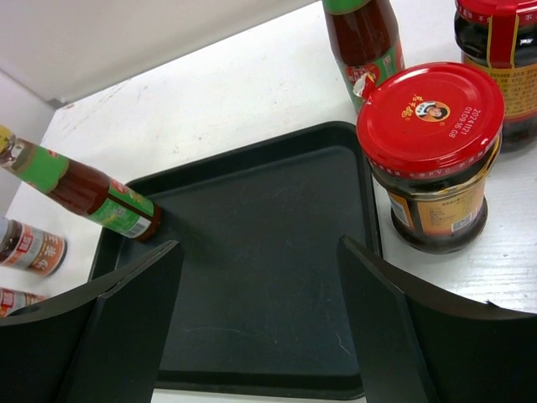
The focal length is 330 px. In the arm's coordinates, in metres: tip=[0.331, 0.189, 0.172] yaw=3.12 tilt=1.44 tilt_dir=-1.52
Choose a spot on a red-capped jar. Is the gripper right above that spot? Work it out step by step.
Red-capped jar: at (430, 125)
Spot straight below the gripper: (352, 315)
Error right in the image: about 0.083 m
Error up in the image: about 0.051 m
Image right, in the arm's axes = (cos(yaw), sin(yaw)) = (cos(3.12), sin(3.12)) = (-1.000, 0.022)
Image up, in the arm's axes = (-sin(yaw), cos(yaw)) = (-0.022, -1.000)
Move = error right * image right + error up * image up = 0.083 * (-1.000, 0.022) + 0.051 * (-0.022, -1.000) = (-0.084, -0.049) m
New position = tip + move = (0.331, 0.189) + (-0.084, -0.049) = (0.247, 0.140) m
Distance to move = sqrt((-0.084)^2 + (-0.049)^2) = 0.097 m
Lined up (within 0.02 m)? 0.097 >= 0.02, so no
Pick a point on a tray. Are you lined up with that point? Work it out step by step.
Tray: at (258, 213)
Spot straight below the gripper: (352, 315)
Error right in the image: about -0.084 m
Error up in the image: about 0.112 m
Image right, in the arm's axes = (cos(yaw), sin(yaw)) = (cos(3.12), sin(3.12)) = (-1.000, 0.022)
Image up, in the arm's axes = (-sin(yaw), cos(yaw)) = (-0.022, -1.000)
Move = error right * image right + error up * image up = -0.084 * (-1.000, 0.022) + 0.112 * (-0.022, -1.000) = (0.082, -0.114) m
New position = tip + move = (0.331, 0.189) + (0.082, -0.114) = (0.413, 0.075) m
Distance to move = sqrt(0.082^2 + (-0.114)^2) = 0.140 m
Lined up (within 0.02 m)? 0.140 >= 0.02, so no
